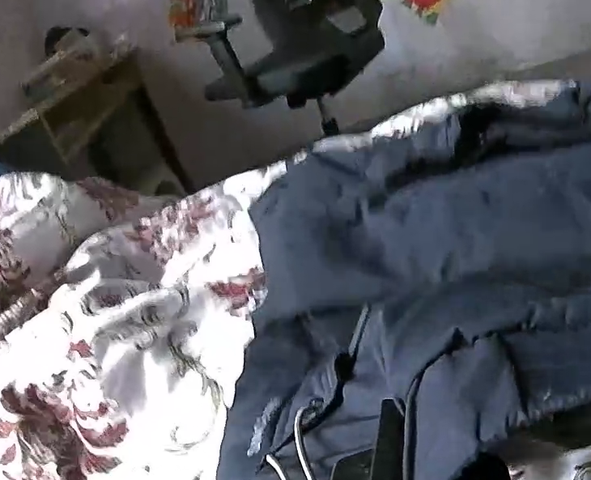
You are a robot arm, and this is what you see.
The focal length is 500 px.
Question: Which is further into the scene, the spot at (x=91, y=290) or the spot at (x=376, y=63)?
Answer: The spot at (x=376, y=63)

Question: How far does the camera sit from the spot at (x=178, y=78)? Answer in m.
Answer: About 2.01 metres

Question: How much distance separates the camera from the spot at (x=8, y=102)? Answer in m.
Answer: About 1.46 metres

